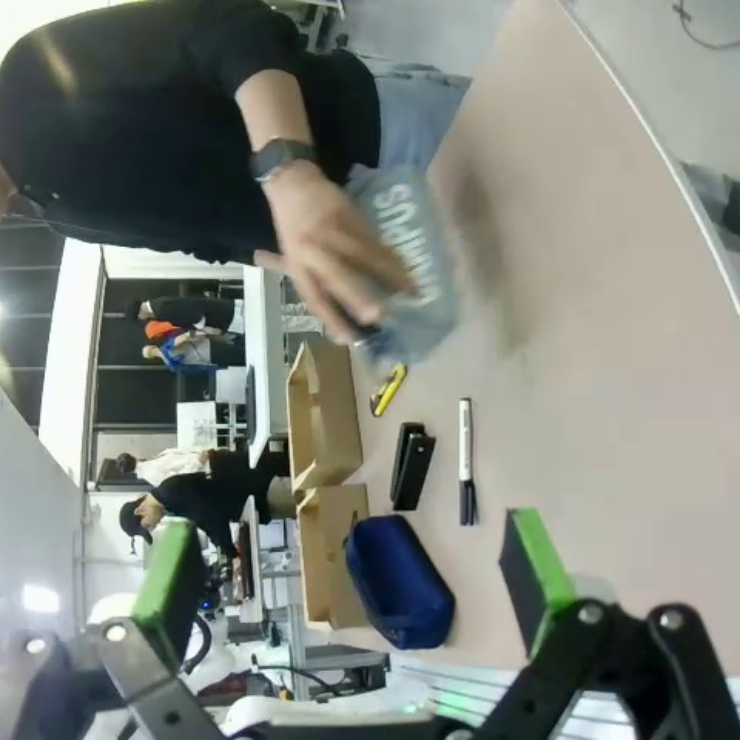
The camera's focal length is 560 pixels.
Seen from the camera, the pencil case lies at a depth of 67.0 cm.
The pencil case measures 10.3 cm across.
